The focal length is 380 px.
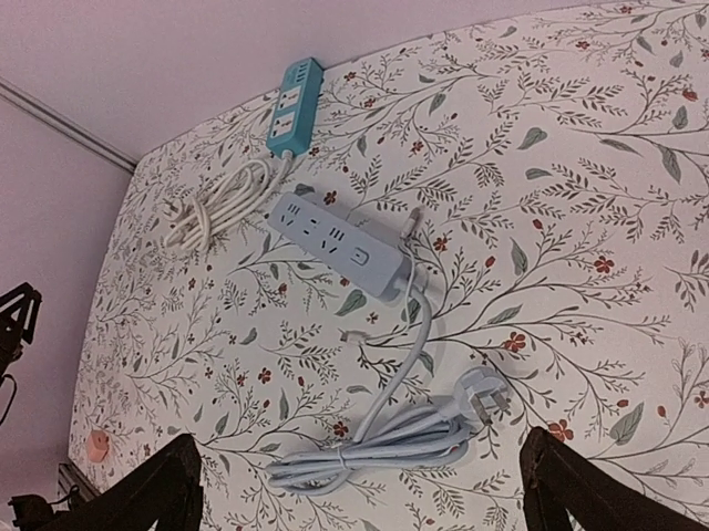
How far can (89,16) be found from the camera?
1.281ft

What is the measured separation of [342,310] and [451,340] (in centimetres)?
10.8

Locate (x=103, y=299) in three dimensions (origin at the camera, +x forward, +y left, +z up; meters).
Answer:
(0.646, 0.511, -0.073)

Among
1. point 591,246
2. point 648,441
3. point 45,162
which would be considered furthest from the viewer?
point 45,162

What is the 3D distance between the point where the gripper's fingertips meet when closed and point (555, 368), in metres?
0.204

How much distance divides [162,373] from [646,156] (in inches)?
23.92

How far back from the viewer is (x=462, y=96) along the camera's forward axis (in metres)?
0.363

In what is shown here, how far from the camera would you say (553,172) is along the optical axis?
0.941ft

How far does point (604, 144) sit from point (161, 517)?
370 mm

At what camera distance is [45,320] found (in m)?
0.610

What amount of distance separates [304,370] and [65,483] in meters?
0.711

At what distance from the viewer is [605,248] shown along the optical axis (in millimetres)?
245

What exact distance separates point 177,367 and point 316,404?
0.232 metres

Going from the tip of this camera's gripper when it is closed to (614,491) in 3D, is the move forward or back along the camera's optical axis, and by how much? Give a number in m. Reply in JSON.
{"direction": "back", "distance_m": 0.038}

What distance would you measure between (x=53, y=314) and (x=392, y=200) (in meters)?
0.753

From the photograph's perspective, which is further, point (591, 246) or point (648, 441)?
point (591, 246)

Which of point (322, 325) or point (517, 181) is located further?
point (322, 325)

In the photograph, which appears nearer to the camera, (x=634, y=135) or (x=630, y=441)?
(x=630, y=441)

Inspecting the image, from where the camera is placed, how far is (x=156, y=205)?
0.637 meters

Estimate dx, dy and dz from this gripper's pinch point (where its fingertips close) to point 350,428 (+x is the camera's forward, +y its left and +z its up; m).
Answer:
(0.209, 0.006, -0.089)

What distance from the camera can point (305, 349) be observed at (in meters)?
0.355

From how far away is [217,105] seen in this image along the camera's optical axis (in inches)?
23.94

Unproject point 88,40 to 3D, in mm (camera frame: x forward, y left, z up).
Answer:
(437, 441, 367)

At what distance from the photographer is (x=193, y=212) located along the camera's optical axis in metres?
0.498

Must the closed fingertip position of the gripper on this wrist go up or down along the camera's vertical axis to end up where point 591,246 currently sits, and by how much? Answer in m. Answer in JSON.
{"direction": "up", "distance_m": 0.066}

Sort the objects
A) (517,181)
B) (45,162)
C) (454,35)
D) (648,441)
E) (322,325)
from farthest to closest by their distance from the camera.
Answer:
(45,162) > (454,35) > (322,325) > (517,181) > (648,441)

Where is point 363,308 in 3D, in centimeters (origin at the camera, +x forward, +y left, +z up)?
(33.8, -0.7, -4.0)
